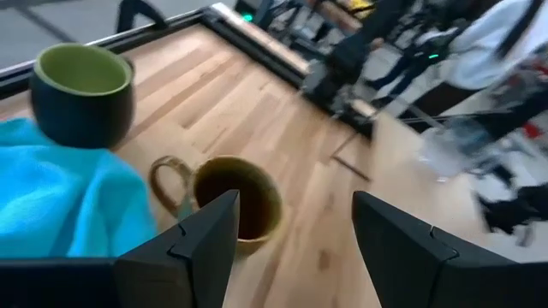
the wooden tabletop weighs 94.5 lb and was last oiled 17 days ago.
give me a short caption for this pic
two cups near a robot gripper

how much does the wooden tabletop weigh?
the wooden tabletop weighs 94.5 lb.

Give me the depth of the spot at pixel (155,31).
554mm or so.

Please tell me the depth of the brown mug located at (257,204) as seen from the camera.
Close to 326mm.

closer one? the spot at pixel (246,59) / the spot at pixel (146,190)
The nearer one is the spot at pixel (146,190).

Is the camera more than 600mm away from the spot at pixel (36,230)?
No.

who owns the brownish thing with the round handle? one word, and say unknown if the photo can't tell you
unknown

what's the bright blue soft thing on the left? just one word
cloth

